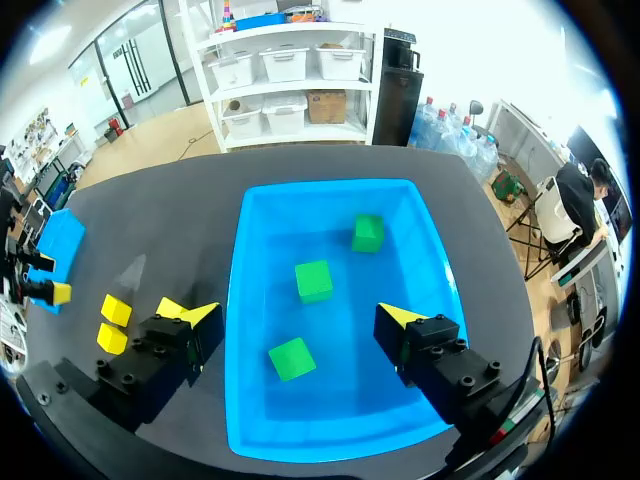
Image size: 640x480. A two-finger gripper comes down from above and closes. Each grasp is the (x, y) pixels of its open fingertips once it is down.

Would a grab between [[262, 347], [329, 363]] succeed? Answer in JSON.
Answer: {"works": false, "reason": "blocked"}

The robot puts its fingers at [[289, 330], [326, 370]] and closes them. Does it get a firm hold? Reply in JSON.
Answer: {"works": true}

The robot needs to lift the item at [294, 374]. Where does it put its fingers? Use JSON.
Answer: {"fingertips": [[291, 332], [303, 386]]}

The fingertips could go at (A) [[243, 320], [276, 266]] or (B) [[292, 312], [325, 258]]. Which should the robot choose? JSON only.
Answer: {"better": "B", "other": "misses"}

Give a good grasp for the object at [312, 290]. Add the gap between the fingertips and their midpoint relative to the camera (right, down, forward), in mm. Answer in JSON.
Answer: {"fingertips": [[288, 291], [340, 281]], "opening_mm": 52, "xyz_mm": [7, 53, 205]}

